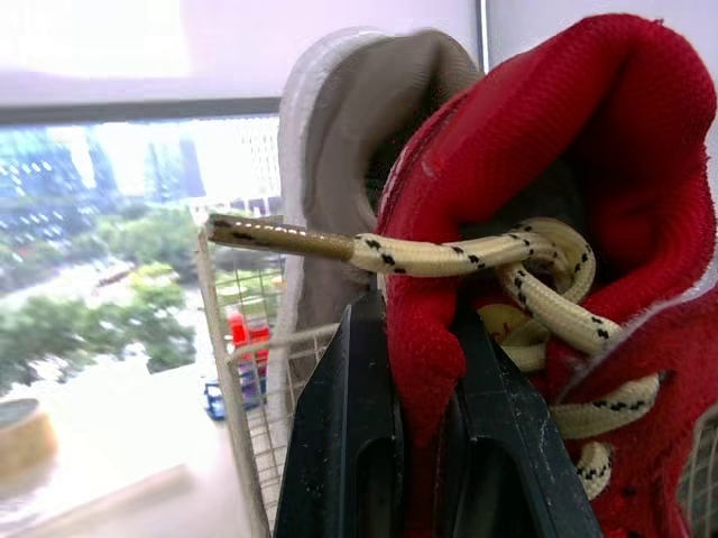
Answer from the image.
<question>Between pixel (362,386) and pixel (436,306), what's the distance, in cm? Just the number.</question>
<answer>1.6</answer>
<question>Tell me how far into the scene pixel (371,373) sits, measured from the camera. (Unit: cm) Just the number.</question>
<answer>6.4</answer>
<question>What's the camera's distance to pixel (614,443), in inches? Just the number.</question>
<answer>3.1</answer>
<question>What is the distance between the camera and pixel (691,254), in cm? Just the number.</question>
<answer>6.8</answer>
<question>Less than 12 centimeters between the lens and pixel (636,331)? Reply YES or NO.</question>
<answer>YES</answer>
